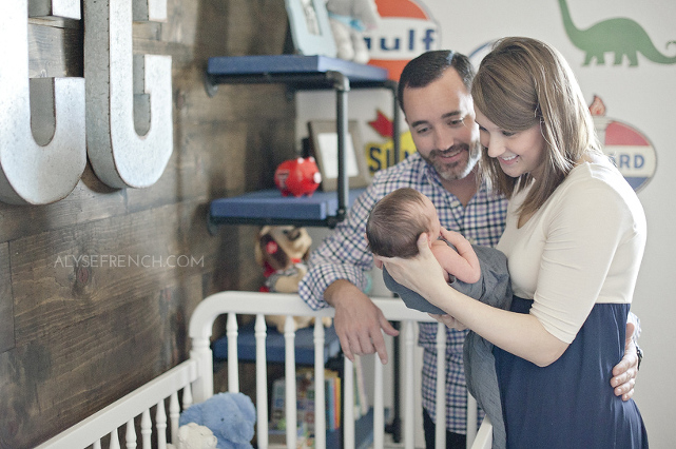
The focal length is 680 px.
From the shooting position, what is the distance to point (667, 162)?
2.13 metres

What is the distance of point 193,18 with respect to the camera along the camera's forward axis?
1701 mm

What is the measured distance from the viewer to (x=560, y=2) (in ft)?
7.07

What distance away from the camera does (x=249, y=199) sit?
181 cm

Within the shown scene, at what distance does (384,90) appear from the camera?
7.69 feet

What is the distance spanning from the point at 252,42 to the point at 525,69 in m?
1.19

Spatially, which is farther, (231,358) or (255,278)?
(255,278)

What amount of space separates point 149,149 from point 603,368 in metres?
0.95

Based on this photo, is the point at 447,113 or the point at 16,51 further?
the point at 447,113

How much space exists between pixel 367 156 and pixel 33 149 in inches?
56.6

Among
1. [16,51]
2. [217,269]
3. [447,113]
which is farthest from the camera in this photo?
[217,269]

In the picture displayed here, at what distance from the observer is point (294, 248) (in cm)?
203

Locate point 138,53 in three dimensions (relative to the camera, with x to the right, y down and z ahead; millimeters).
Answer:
(-426, -366, 1451)

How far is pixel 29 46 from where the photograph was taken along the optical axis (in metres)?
1.10

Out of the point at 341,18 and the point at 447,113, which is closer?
the point at 447,113

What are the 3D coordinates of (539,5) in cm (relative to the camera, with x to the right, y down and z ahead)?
(64, -70, 217)

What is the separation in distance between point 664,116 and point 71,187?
5.82 ft

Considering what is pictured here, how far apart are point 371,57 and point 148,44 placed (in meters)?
1.01

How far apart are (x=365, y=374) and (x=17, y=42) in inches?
68.7

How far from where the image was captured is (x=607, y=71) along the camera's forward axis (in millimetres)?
2143

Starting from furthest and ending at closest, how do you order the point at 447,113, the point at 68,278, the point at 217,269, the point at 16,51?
the point at 217,269
the point at 447,113
the point at 68,278
the point at 16,51

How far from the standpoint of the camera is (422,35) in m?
2.27

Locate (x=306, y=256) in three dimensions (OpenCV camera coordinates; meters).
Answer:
(-0.10, 0.10, 2.13)
